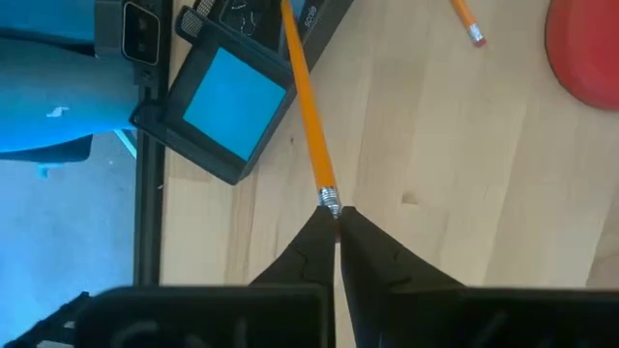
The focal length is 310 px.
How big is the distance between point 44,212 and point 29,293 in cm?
34.9

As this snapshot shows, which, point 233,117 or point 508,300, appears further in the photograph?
point 233,117

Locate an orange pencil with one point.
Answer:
(305, 107)

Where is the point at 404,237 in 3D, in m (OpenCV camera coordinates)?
(0.092, 0.059, 0.306)

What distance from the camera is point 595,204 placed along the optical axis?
0.288 m

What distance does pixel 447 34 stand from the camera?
0.899ft

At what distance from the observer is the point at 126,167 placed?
3.643 feet

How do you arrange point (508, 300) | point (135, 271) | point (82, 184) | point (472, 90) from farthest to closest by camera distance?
point (82, 184)
point (135, 271)
point (472, 90)
point (508, 300)

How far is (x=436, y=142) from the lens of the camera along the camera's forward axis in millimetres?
290

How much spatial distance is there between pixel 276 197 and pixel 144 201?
0.135m

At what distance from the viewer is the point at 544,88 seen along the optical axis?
10.84 inches

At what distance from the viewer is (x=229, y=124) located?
29.4 centimetres

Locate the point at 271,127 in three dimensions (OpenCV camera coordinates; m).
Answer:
(-0.034, -0.043, 0.280)

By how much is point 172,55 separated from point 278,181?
154 millimetres

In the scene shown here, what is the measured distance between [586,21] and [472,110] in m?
0.099

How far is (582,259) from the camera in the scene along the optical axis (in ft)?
0.974

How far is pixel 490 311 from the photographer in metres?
0.037

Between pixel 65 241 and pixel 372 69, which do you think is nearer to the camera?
pixel 372 69
